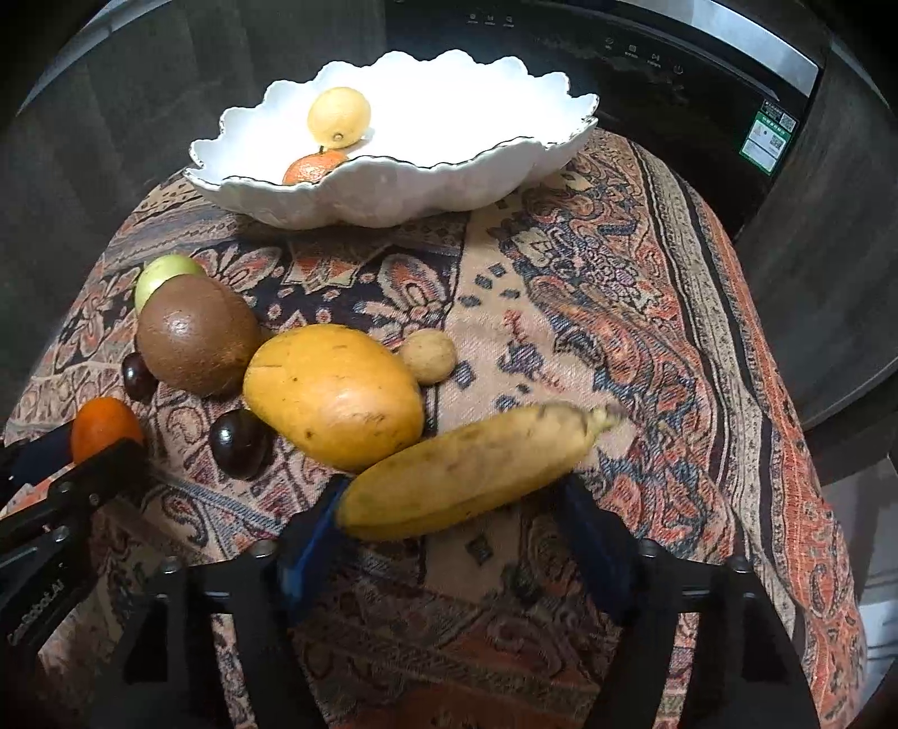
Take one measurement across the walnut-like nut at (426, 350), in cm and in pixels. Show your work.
Actual span ≈ 2.2 cm
Endpoints: (413, 332), (447, 378)
Span in pixels = √((447 − 413)² + (378 − 332)²) = 57 px
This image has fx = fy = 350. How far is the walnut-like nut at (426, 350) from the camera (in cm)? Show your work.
Distance = focal length × actual span ÷ span in pixels = 350 × 2.2 ÷ 57 = 13.5 cm
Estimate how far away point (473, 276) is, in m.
0.165
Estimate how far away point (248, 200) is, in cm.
12.2
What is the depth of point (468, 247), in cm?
17.6
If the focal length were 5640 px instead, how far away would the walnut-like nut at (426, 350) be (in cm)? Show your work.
Distance = focal length × actual span ÷ span in pixels = 5640 × 2.2 ÷ 57 = 217.7 cm
